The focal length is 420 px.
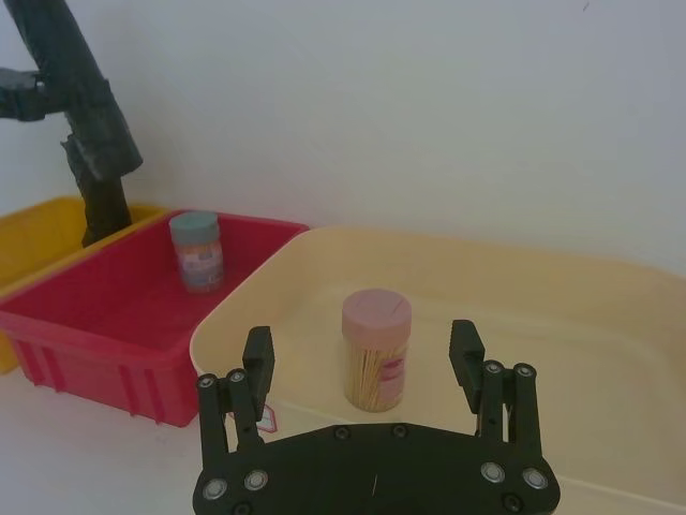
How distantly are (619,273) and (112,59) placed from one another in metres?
0.561

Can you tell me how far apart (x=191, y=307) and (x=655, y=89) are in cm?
46.0

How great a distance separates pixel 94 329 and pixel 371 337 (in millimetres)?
283

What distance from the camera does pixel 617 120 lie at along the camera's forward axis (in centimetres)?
34.8

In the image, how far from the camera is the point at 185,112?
0.465 metres

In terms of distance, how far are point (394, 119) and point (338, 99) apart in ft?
0.195

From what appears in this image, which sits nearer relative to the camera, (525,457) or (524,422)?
(525,457)

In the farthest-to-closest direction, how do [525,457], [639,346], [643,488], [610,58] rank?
[639,346]
[610,58]
[643,488]
[525,457]

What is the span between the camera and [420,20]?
1.181 ft

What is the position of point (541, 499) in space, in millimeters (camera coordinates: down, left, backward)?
(56, -45, -96)

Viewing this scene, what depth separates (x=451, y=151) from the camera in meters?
0.399

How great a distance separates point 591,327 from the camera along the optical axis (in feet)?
1.286

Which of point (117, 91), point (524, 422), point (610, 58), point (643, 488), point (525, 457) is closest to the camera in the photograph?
point (525, 457)

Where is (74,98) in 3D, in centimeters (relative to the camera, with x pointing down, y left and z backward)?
(-13.7, 23.3, -36.0)

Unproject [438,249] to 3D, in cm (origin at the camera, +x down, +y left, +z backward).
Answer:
(-0.8, -9.3, -41.7)

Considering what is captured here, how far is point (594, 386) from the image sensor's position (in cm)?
33.7

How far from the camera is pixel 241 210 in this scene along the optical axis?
49.9 centimetres

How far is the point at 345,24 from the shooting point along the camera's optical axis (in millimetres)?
379

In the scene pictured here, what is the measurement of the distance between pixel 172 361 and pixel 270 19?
32.1 cm

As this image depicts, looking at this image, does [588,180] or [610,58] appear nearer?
[610,58]

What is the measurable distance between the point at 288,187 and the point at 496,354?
0.273 meters

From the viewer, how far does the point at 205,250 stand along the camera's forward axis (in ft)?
1.441

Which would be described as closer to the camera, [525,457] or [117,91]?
[525,457]
